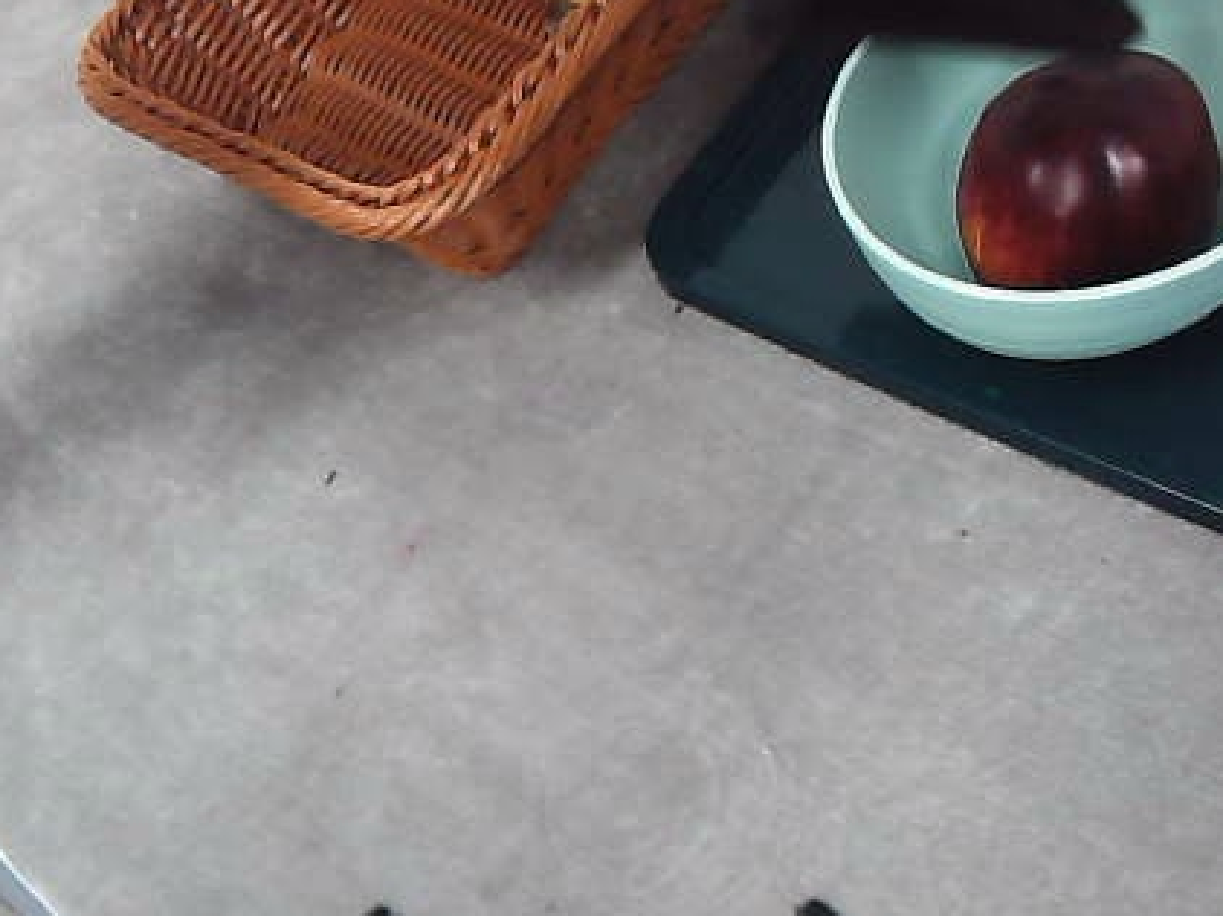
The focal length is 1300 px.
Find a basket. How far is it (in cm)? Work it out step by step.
Pixel: (410, 102)
Opposite edges: (97, 108), (630, 108)
Apparent span = 630 − 97 = 533 px
Real span ≈ 17.6 cm
Depth = focal length × real span ÷ apparent span = 1300 × 17.6 ÷ 533 = 42.9 cm
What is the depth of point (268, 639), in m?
0.397
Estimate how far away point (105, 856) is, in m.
0.382
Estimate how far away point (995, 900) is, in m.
0.298
